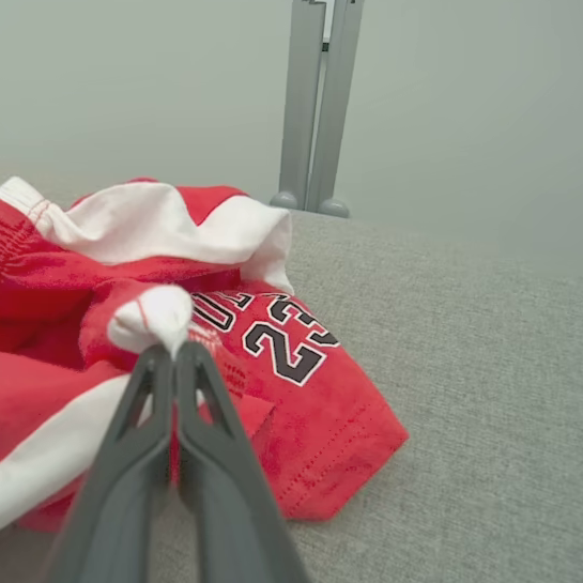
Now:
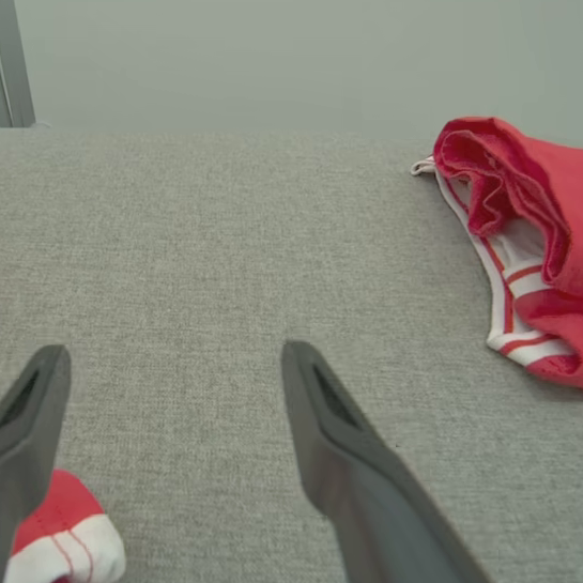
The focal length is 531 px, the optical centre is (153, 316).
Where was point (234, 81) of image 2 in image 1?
[577, 191]
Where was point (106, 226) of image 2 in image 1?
[521, 384]
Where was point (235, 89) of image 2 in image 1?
[576, 200]
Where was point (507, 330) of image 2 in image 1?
out of view
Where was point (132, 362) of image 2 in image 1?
out of view
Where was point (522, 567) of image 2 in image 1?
out of view
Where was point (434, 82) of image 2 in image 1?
out of view
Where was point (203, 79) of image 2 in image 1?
[538, 183]
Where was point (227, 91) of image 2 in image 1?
[564, 200]
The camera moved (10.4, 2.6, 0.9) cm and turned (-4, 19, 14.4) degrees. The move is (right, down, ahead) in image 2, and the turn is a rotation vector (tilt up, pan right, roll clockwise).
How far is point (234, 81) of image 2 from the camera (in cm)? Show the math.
Same point in image 1: (577, 191)
Lens distortion: too large to triangulate
Depth ≈ 65.0 cm
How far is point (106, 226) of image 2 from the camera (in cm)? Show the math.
Same point in image 1: (521, 384)
Lens distortion: small
Corrected for the turn = (521, 384) rotated by (4, -19, -14.4) degrees = (304, 280)
Shift in x = 304 - 106 = 198 px
Pixels from centre = 304 - 153 = 151 px
Depth = (focal length * move right - pixels from centre * move ahead) / shift = (531 * 10.4 - 151 * 0.9) / 198 = (5522.4 - 135.9) / 198 = 5386.5 / 198 = 27.2 cm
